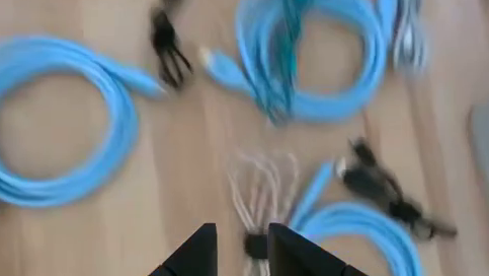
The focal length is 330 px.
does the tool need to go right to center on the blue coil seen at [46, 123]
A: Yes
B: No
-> B
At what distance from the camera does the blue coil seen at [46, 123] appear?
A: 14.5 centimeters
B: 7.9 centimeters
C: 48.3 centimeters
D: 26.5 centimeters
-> D
